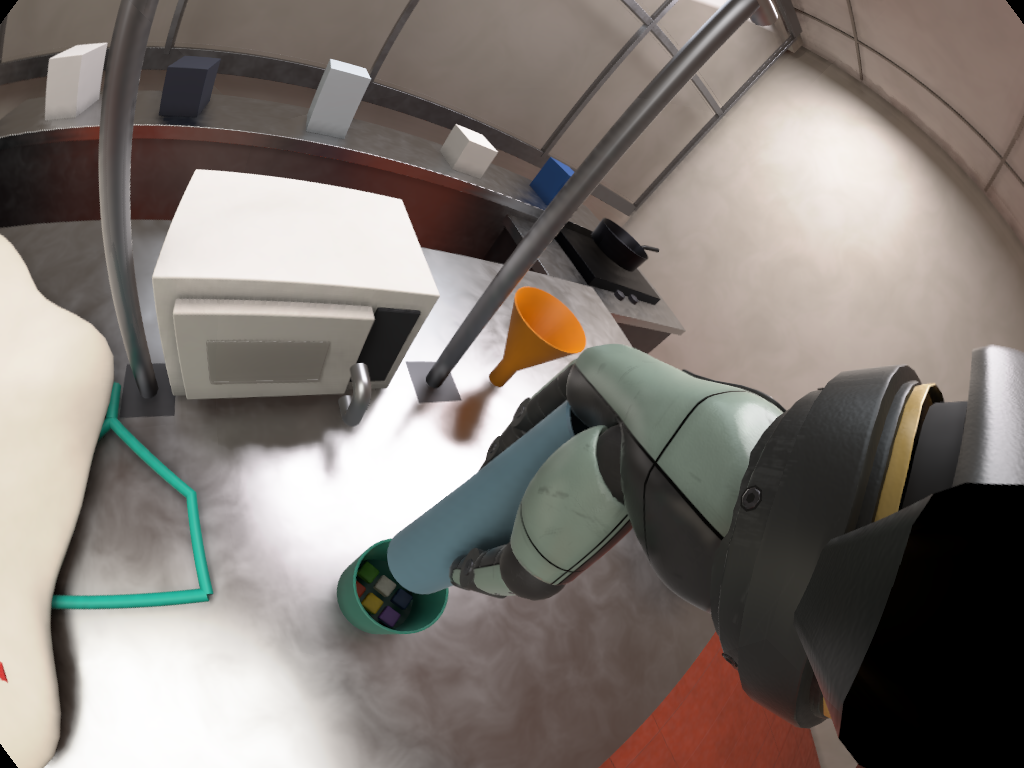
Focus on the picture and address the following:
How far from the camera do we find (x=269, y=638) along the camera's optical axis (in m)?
0.219

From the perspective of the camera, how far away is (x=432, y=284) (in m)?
0.352

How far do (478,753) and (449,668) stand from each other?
0.100 m

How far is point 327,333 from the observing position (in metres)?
0.298

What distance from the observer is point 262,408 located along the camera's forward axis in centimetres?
33.7

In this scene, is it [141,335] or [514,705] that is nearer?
[141,335]

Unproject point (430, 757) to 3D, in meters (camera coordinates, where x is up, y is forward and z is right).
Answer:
(-0.340, 0.217, -0.074)

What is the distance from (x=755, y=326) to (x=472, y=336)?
2.586 meters

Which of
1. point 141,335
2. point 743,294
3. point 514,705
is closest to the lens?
point 141,335

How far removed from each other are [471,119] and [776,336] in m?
2.349

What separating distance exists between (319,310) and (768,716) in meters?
3.206

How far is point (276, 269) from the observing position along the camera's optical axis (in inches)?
9.92

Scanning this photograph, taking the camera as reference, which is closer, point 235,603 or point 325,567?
point 235,603

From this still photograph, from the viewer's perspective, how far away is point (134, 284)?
0.176m

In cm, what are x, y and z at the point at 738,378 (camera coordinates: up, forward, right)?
(4.0, 239.2, 163.8)

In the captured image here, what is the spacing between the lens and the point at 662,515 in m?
0.063

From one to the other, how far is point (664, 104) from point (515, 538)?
1.082 ft

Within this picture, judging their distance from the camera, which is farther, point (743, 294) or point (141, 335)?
point (743, 294)

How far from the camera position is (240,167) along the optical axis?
2.380 ft

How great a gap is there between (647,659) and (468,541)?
1.498 ft

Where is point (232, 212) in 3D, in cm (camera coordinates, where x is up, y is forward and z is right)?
(15.7, 25.3, -25.5)

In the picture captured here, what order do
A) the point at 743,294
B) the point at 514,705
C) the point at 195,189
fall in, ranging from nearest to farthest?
1. the point at 195,189
2. the point at 514,705
3. the point at 743,294

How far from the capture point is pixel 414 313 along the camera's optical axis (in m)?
0.349
